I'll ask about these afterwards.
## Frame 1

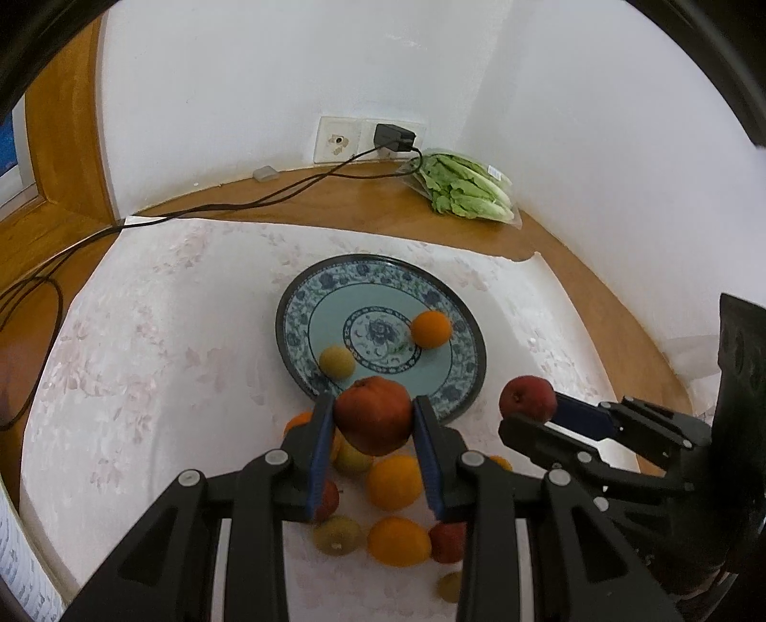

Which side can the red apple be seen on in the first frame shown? right
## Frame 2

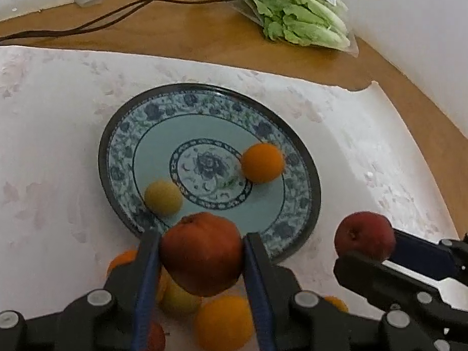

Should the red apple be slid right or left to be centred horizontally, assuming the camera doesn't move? left
